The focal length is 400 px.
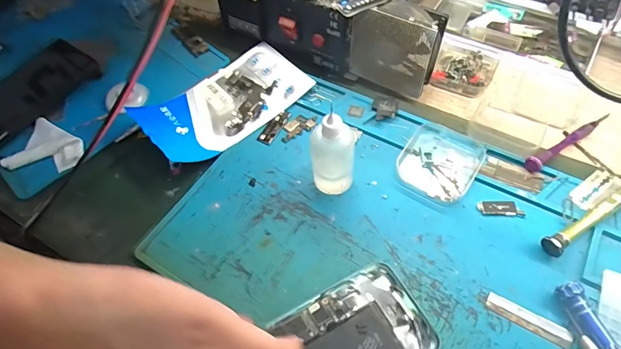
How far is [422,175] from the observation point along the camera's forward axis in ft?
1.15

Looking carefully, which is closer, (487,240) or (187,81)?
(487,240)

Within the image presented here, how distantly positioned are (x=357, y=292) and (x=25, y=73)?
0.43 metres

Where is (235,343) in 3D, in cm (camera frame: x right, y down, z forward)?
(-3.8, 8.6, 20.3)

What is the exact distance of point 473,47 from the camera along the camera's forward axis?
1.407 ft

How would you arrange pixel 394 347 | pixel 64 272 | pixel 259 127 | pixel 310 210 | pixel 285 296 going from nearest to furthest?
pixel 64 272, pixel 394 347, pixel 285 296, pixel 310 210, pixel 259 127

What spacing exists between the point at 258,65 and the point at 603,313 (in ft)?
1.21

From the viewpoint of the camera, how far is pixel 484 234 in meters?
0.32

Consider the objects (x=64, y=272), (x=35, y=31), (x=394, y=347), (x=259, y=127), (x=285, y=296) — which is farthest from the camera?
(x=35, y=31)

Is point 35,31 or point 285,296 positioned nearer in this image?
point 285,296

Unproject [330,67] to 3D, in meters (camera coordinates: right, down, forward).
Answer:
(0.020, -0.111, 0.414)

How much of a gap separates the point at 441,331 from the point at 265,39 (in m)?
0.33

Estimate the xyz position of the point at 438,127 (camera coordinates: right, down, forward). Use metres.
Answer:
(0.119, -0.044, 0.372)

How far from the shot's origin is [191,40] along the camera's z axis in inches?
17.58

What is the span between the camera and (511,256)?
1.010 feet

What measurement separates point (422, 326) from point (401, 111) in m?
0.20

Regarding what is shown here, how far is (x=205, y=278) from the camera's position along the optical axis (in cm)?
31.3

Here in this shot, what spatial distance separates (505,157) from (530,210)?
0.05 m

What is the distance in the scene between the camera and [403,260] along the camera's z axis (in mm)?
312

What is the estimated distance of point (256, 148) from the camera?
14.85 inches

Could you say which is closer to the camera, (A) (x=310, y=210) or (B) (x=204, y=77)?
(A) (x=310, y=210)

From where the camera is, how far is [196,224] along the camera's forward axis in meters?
0.34

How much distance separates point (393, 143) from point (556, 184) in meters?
0.14
